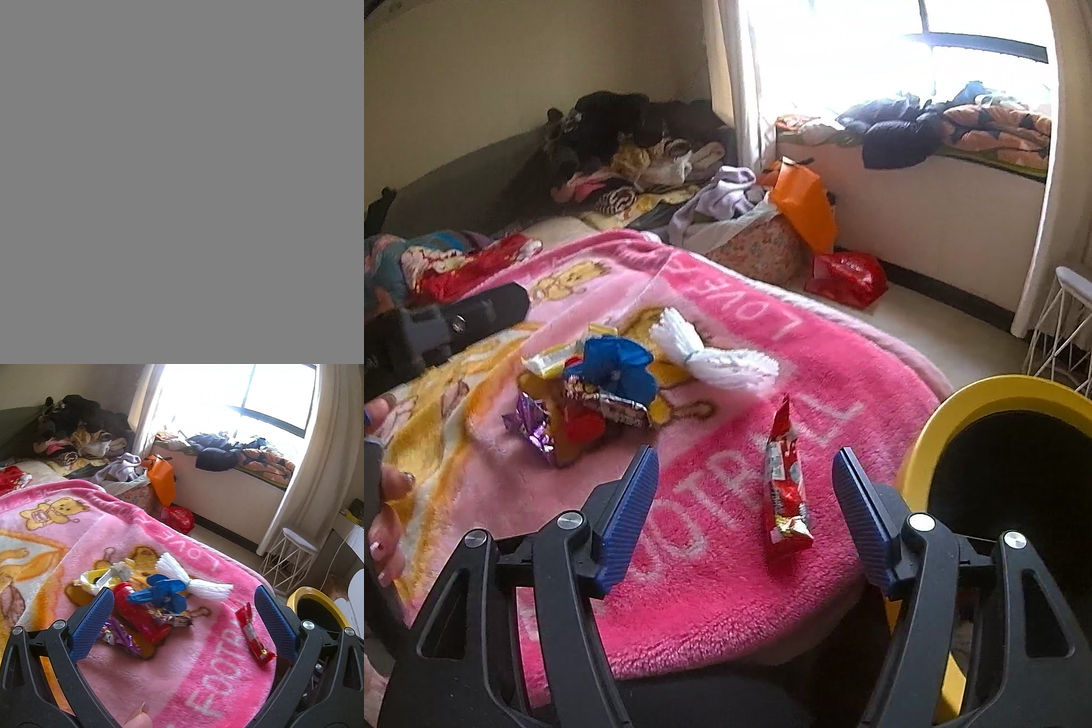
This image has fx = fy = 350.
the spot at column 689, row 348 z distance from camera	1 foot
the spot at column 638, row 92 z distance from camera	6 feet
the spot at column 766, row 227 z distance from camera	4 feet
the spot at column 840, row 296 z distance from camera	5 feet
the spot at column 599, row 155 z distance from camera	4 feet
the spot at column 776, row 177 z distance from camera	5 feet
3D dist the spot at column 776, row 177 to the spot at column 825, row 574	5 feet
